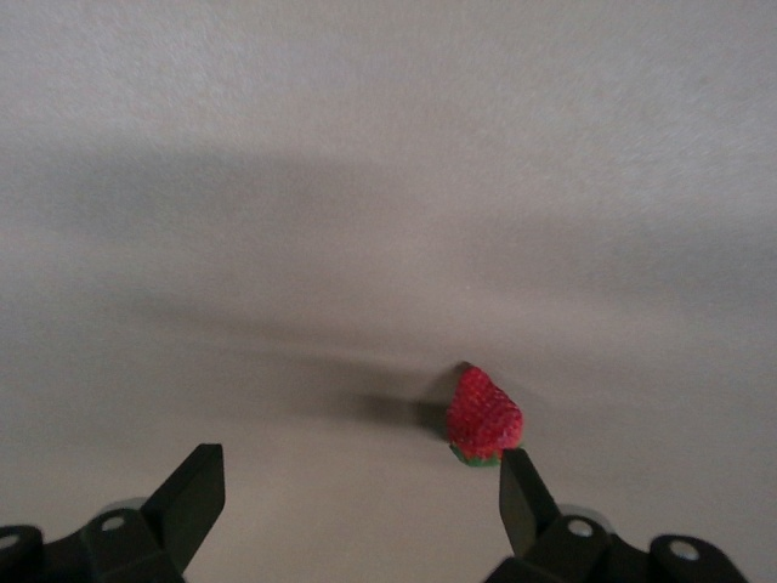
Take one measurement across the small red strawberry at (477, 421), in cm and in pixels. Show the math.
Real size ≈ 3.0 cm
Endpoints: (452, 447), (505, 394)
Apparent size = sqrt((505 - 452)^2 + (447 - 394)^2) = 75 px
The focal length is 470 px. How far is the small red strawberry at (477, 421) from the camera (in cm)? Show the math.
Distance = focal length * real size / apparent size = 470 * 3.0 / 75 = 18.8 cm
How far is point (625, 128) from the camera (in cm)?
16.6
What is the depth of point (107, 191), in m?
0.19
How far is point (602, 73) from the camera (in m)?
0.16
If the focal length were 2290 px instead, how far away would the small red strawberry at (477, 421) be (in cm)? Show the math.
Distance = focal length * real size / apparent size = 2290 * 3.0 / 75 = 91.6 cm
